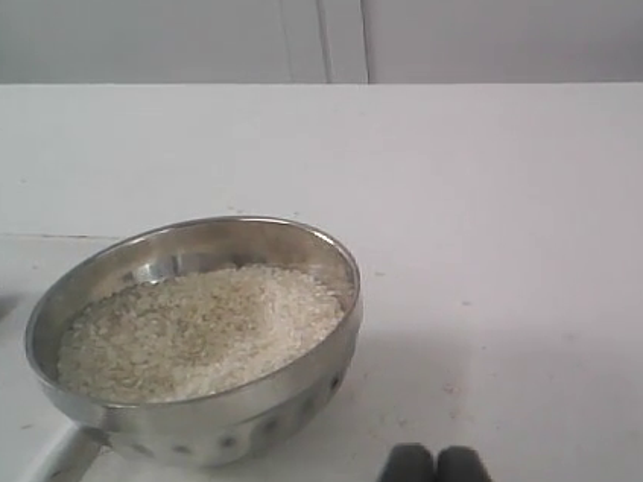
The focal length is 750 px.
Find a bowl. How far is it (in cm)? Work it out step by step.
Pixel: (222, 428)
Edge pixels: (25, 342), (354, 342)
Apparent size = 354 - 25 = 329 px
Actual size ≈ 13.9 cm
Depth = focal length · actual size / apparent size = 750 · 13.9 / 329 = 31.7 cm
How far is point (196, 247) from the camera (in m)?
0.40
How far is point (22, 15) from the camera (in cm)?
107.4
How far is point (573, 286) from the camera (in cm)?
45.7
